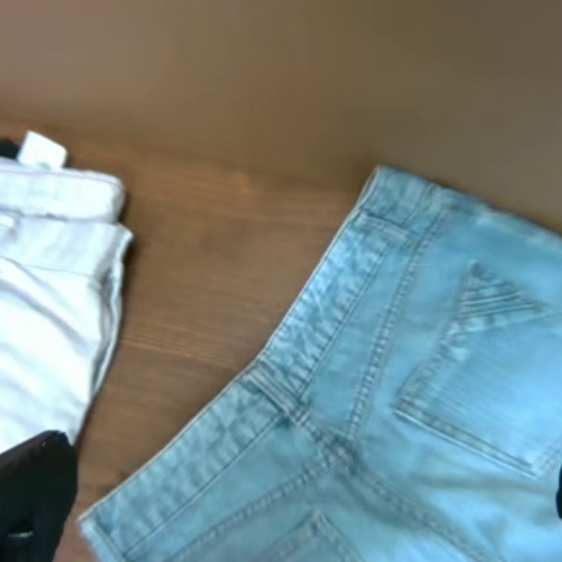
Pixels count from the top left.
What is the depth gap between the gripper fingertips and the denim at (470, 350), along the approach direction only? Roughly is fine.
25 cm
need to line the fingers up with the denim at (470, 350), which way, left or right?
Right
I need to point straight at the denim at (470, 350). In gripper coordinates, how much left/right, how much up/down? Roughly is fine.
Right: 11 cm / down: 14 cm
